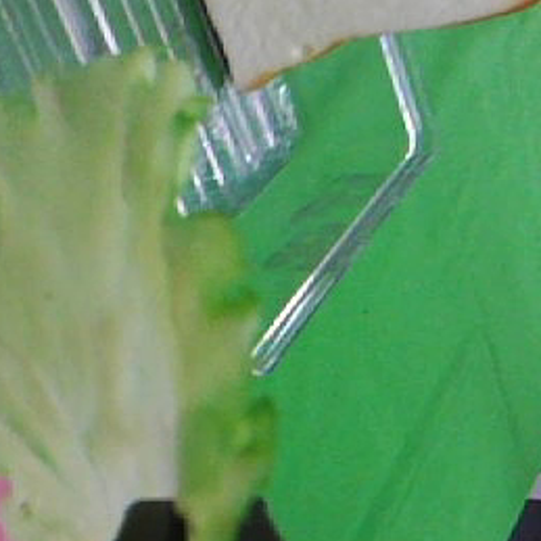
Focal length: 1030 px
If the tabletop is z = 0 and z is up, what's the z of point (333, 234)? 0.041 m.
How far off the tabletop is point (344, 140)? 0.017 m.
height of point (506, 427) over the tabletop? 0.000 m.
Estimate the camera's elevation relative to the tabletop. 0.184 m.
